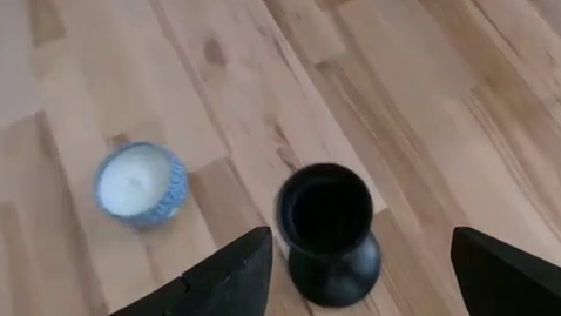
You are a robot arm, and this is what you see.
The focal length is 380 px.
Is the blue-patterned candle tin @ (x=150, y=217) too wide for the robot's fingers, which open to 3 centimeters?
yes
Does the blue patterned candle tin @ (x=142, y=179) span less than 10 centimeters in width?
yes
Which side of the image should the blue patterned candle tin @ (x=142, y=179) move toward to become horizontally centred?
right
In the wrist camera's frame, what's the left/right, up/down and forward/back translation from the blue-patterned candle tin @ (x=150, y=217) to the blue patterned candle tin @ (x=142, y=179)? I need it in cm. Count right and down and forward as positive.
(-0.8, -2.8, 0.3)
